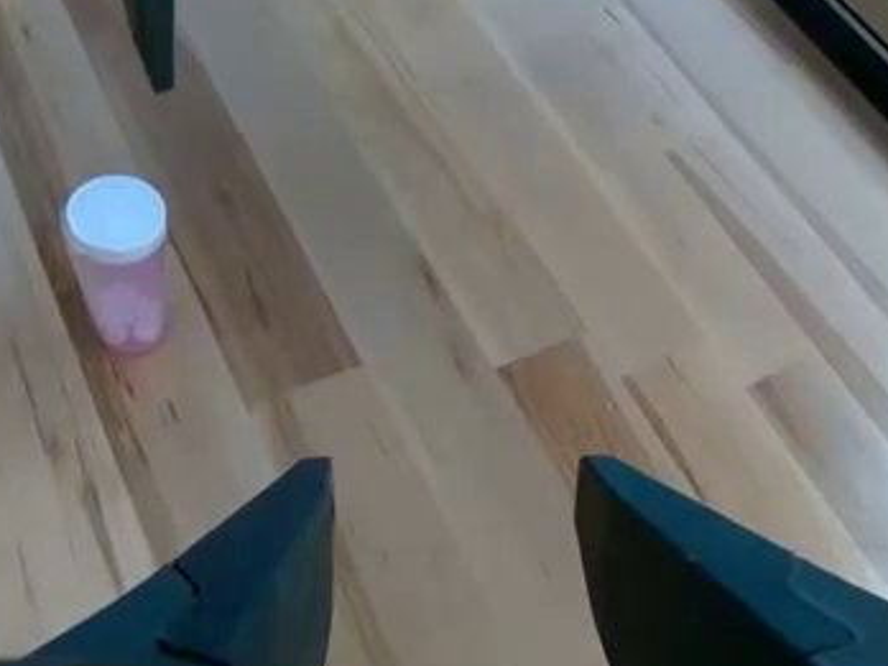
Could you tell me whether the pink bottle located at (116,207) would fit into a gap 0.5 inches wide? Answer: no
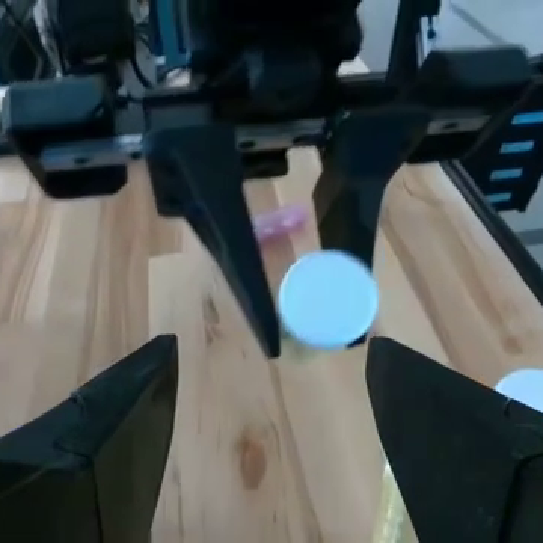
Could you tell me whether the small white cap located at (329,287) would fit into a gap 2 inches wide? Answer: yes
